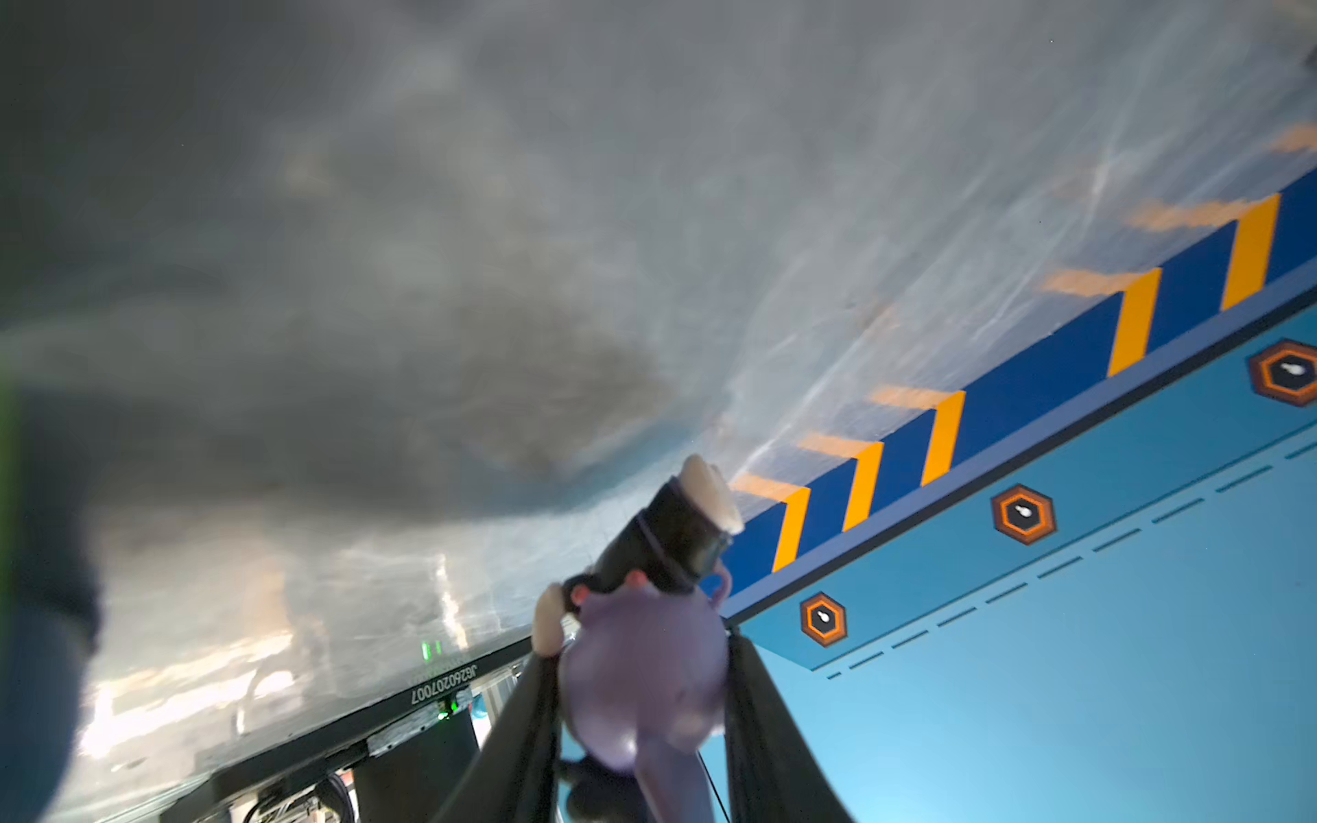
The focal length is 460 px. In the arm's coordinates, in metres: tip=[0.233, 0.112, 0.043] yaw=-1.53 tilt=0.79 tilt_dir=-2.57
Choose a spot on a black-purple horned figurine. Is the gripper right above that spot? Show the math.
Black-purple horned figurine: pixel (651, 681)
Where the gripper would land: (581, 507)
Offset right in the picture ≈ 0.000 m
Offset up in the picture ≈ 0.020 m, ignoring height (the point only appears below the landing spot because of the viewpoint)
Picture right, in the arm's axes = (cos(yaw), sin(yaw)) = (cos(-1.53), sin(-1.53)) = (0.041, -0.999)
Picture up, in the arm's axes = (-sin(yaw), cos(yaw)) = (0.999, 0.041)
Move = offset right × picture right + offset up × picture up = 0.000 × (0.041, -0.999) + 0.020 × (0.999, 0.041) = (0.020, 0.001) m
Goal = tip + move = (0.233, 0.112) + (0.020, 0.001) = (0.253, 0.113) m
Distance to move = √(0.020² + 0.001²) = 0.02002 m
Lined up (within 0.02 m)? 0.02002 ≥ 0.02, so no
